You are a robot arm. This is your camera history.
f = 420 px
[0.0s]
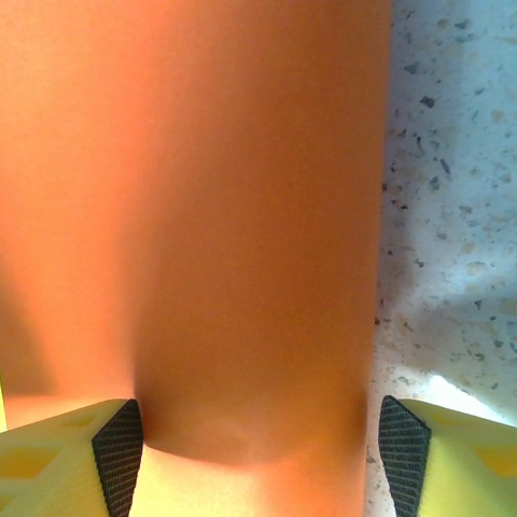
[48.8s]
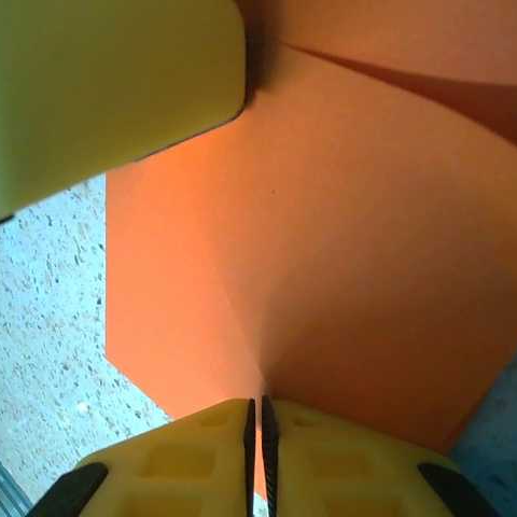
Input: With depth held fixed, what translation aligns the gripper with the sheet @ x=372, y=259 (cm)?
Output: right by 1.7; up by 4.3
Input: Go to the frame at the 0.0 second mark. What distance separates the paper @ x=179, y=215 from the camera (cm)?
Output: 8.2
